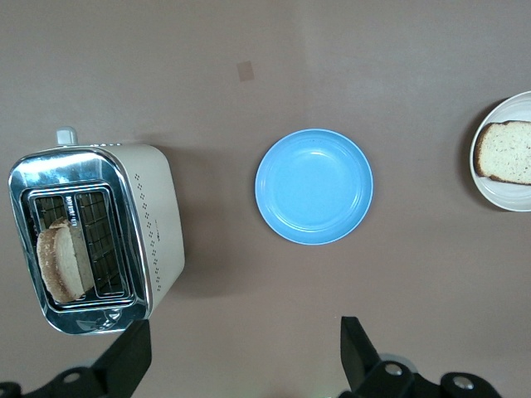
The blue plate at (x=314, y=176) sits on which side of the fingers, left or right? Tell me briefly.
Right.

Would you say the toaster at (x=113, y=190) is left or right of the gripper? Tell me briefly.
My answer: left.

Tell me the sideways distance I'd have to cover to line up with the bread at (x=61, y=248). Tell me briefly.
Just about 23.5 centimetres left.

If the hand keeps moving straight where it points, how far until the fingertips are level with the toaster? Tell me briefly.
23.2 centimetres or so.

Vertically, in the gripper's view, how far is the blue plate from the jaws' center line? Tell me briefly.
It's 7.3 centimetres up.

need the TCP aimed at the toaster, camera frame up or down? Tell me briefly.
Up, as the camera sees it.

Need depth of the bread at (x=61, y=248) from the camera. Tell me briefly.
About 37.9 centimetres from the camera.

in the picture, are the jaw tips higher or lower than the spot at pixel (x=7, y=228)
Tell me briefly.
In the picture, the jaw tips appear lower than the spot at pixel (x=7, y=228).

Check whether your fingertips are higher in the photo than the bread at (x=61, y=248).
No.

